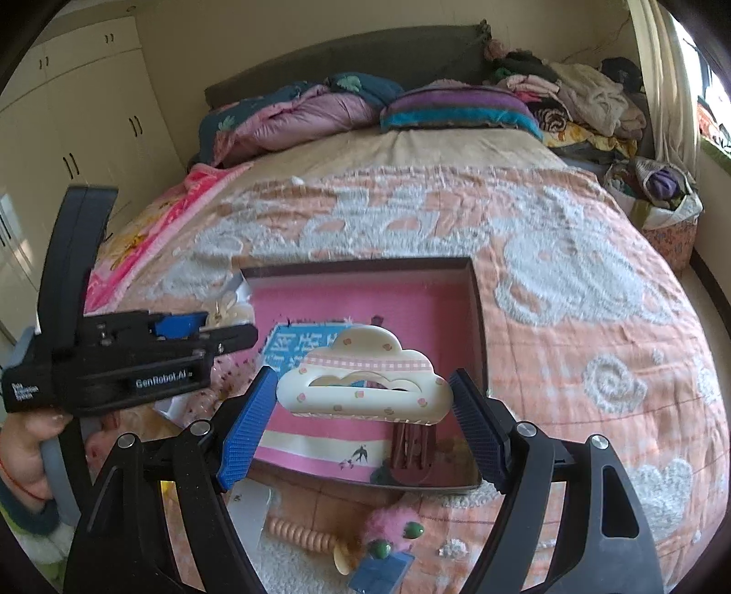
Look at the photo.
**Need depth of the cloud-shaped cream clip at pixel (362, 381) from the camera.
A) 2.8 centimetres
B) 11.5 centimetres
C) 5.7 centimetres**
B) 11.5 centimetres

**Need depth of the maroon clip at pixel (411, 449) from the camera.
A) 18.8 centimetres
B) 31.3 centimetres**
A) 18.8 centimetres

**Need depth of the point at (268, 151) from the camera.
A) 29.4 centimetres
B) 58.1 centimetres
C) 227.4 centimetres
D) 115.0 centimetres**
D) 115.0 centimetres

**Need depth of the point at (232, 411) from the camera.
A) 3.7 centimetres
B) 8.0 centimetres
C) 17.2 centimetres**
B) 8.0 centimetres

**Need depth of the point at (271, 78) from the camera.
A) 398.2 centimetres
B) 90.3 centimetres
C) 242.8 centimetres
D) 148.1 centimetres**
D) 148.1 centimetres

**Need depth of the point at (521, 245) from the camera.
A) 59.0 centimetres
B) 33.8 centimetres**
B) 33.8 centimetres

